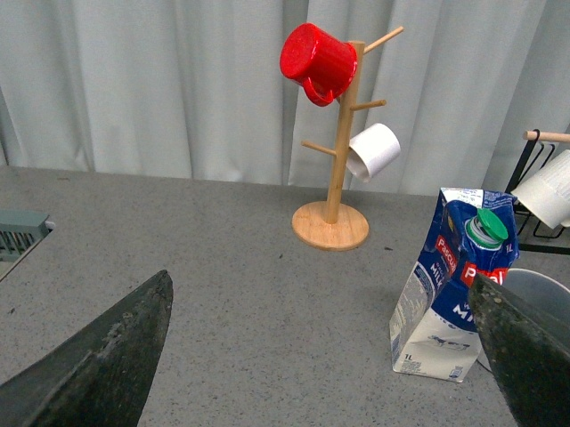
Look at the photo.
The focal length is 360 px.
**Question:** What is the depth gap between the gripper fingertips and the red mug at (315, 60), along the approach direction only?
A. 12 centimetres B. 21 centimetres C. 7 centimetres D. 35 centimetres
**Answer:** D

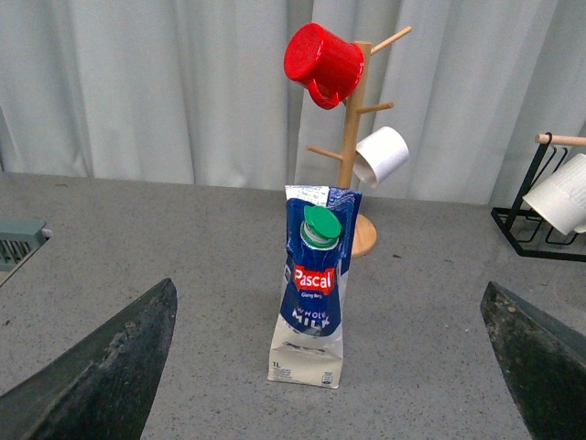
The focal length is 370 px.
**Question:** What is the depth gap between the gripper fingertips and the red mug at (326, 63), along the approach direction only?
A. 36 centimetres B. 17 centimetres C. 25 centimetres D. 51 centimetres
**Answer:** A

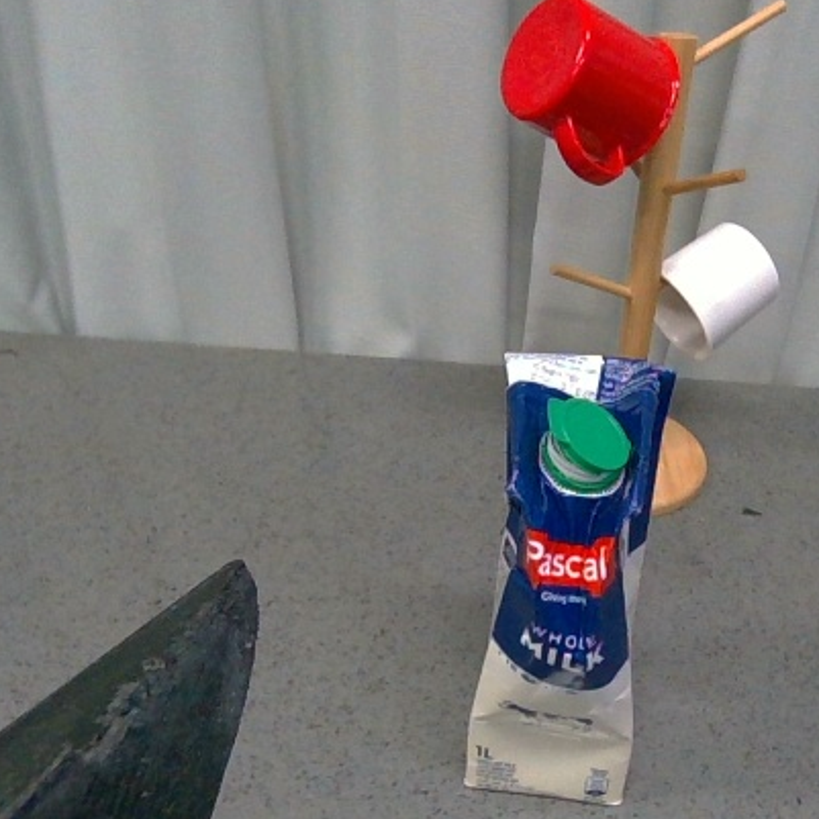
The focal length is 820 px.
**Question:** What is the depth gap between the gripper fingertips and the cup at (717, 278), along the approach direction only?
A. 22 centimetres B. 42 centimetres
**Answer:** B

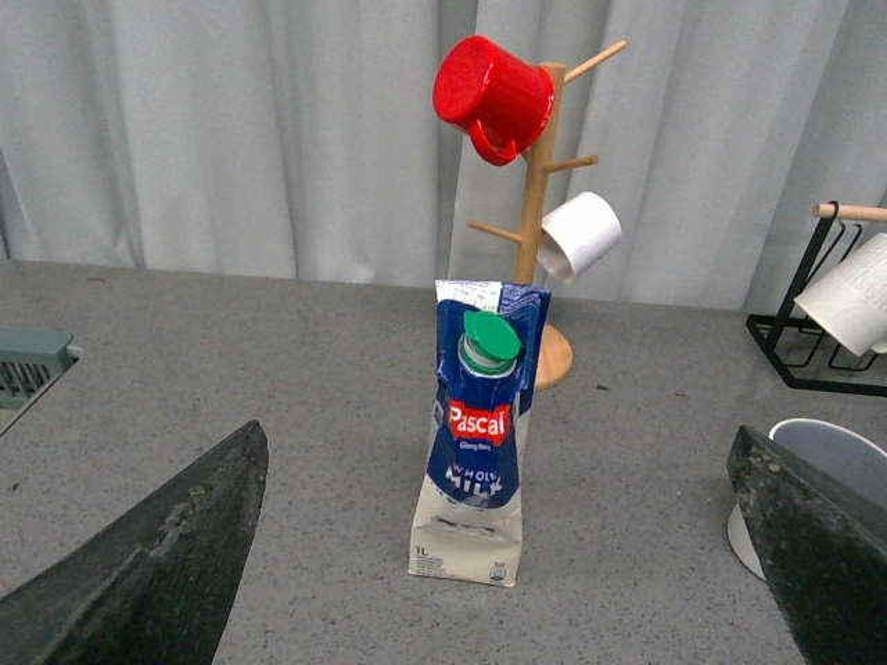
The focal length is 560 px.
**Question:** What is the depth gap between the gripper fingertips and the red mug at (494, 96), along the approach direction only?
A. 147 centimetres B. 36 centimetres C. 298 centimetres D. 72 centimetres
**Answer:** B

